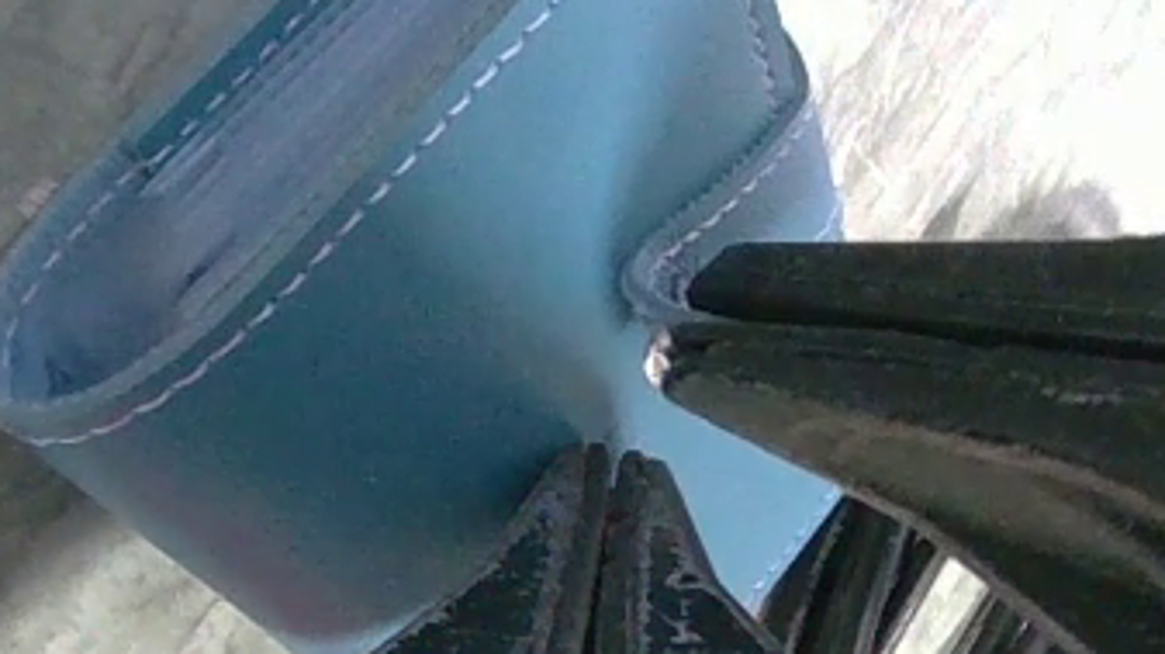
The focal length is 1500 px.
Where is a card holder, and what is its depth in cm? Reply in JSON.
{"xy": [330, 306], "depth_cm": 11.1}
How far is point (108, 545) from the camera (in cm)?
13.3
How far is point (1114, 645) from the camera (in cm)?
14.3
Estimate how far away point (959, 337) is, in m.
0.122
